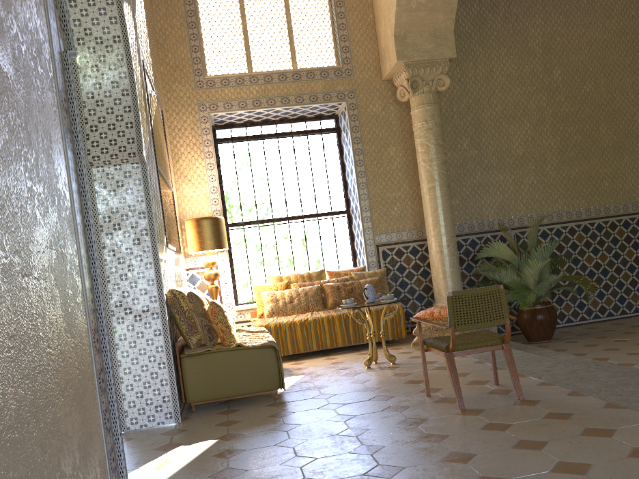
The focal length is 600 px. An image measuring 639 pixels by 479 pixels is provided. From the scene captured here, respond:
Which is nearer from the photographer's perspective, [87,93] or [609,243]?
[87,93]

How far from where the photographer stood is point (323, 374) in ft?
29.6

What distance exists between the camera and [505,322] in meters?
6.20

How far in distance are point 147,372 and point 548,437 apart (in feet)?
14.6

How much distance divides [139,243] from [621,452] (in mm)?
5346

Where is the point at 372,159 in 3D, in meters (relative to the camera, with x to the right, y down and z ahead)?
(1.11, -1.67, 12.77)

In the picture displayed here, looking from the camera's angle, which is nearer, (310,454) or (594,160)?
(310,454)

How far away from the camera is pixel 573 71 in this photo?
44.5ft

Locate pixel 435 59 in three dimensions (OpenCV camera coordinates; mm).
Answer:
(2243, -3487, 11958)

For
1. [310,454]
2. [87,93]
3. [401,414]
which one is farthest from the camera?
[87,93]

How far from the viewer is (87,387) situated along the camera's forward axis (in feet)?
10.4

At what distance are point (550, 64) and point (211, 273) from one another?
8652mm

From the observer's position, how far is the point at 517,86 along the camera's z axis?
13.4 m

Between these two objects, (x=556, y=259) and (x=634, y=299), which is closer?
(x=556, y=259)

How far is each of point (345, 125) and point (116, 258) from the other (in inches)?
285

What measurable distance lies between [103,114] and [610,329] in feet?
33.7

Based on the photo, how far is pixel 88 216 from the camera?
3696 millimetres

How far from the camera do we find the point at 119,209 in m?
7.09

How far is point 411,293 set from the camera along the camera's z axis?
41.7 ft

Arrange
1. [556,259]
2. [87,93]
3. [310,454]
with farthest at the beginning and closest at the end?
[556,259]
[87,93]
[310,454]

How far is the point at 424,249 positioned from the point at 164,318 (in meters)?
7.05

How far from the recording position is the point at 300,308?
454 inches

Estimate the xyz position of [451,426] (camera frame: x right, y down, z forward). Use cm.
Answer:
(123, 173, 552)
